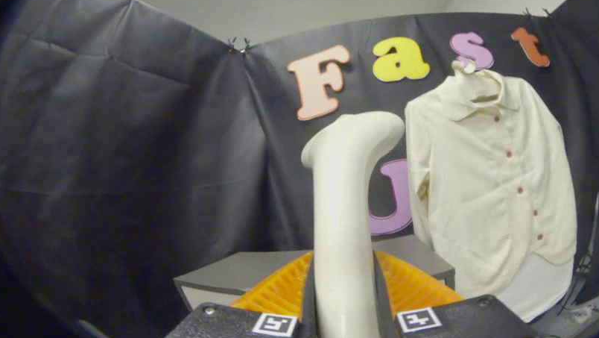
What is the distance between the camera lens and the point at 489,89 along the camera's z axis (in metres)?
0.444

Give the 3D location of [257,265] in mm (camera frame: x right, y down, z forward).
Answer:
(-109, 263, 535)

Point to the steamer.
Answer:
[347,227]

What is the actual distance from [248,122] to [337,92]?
1.214 feet

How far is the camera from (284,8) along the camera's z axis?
6.335 feet

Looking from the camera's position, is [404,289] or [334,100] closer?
[404,289]

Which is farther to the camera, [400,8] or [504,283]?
[400,8]

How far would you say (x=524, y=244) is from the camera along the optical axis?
13.53 inches

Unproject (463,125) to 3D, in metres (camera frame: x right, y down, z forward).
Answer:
(0.358, -0.105, 0.443)

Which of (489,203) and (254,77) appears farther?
(254,77)

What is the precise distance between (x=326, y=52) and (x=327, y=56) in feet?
0.080

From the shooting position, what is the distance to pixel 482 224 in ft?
1.277

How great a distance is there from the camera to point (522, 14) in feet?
2.073

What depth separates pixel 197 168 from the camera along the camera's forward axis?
70.8cm

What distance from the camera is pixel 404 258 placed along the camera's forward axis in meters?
0.413

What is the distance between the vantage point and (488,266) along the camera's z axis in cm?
36.0

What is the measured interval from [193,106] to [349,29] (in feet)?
2.577

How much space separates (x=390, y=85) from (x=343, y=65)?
0.222 metres
